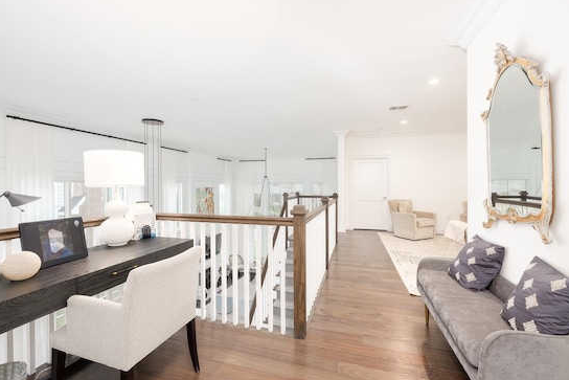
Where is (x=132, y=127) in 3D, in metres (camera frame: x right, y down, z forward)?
(-3.07, -1.25, 5.24)

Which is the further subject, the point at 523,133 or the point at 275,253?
the point at 275,253

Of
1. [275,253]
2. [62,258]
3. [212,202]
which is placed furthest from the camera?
[212,202]

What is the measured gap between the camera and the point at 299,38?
7.88 ft

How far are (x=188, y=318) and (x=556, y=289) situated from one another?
1.92 m

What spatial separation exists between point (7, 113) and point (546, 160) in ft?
19.9

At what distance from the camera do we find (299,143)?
7.73 meters

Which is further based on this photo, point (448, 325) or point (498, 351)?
point (448, 325)

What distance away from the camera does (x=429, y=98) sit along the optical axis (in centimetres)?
423

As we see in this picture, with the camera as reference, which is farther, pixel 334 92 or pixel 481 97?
pixel 334 92

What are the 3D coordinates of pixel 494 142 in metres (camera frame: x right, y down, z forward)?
(1.55, -0.35, 2.15)

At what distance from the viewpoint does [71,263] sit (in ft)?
5.13

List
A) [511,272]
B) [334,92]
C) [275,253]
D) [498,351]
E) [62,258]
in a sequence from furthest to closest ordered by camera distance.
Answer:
[334,92], [275,253], [511,272], [62,258], [498,351]

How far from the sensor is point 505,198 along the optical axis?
199 centimetres

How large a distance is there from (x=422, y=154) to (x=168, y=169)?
635 centimetres

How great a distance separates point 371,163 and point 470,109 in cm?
450

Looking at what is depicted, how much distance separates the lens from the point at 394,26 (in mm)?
2311

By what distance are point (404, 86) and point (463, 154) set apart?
3883 mm

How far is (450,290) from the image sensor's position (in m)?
2.00

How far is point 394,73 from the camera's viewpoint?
327 centimetres

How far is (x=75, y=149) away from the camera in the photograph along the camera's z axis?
478 cm

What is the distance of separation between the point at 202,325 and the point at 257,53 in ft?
8.36

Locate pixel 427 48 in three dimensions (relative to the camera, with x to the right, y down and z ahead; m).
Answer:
(1.34, -1.34, 2.71)
